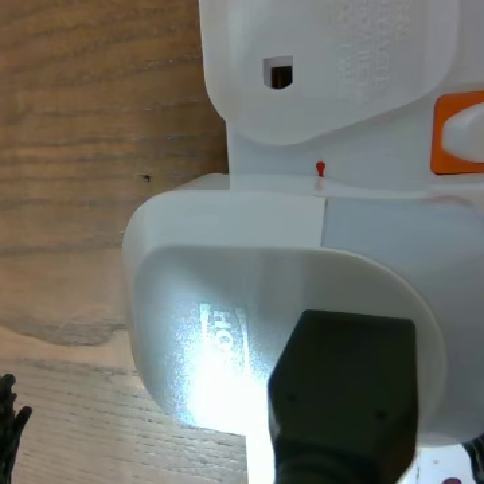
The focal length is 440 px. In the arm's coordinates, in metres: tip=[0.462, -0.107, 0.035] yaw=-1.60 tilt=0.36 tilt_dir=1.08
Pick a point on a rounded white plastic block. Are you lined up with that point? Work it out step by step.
Rounded white plastic block: at (326, 67)
Spot straight below the gripper: (212, 400)
Offset right in the picture ≈ 0.017 m
Offset up in the picture ≈ 0.069 m
Picture right, in the arm's axes = (cos(yaw), sin(yaw)) = (cos(-1.60), sin(-1.60)) = (-0.029, -1.000)
Picture up, in the arm's axes = (-sin(yaw), cos(yaw)) = (1.000, -0.029)
Move = offset right * picture right + offset up * picture up = 0.017 * (-0.029, -1.000) + 0.069 * (1.000, -0.029) = (0.069, -0.019) m
New position = tip + move = (0.462, -0.107) + (0.069, -0.019) = (0.531, -0.126) m
Distance to move = sqrt(0.069^2 + (-0.019)^2) = 0.072 m
Lined up (within 0.02 m)? 0.072 >= 0.02, so no
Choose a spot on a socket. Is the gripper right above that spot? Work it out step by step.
Socket: at (379, 81)
Spot straight below the gripper: (212, 400)
Offset right in the picture ≈ 0.027 m
Offset up in the picture ≈ 0.066 m
Picture right, in the arm's axes = (cos(yaw), sin(yaw)) = (cos(-1.60), sin(-1.60)) = (-0.029, -1.000)
Picture up, in the arm's axes = (-sin(yaw), cos(yaw)) = (1.000, -0.029)
Move = offset right * picture right + offset up * picture up = 0.027 * (-0.029, -1.000) + 0.066 * (1.000, -0.029) = (0.065, -0.029) m
New position = tip + move = (0.462, -0.107) + (0.065, -0.029) = (0.527, -0.136) m
Distance to move = sqrt(0.065^2 + (-0.029)^2) = 0.071 m
Lined up (within 0.02 m)? 0.071 >= 0.02, so no
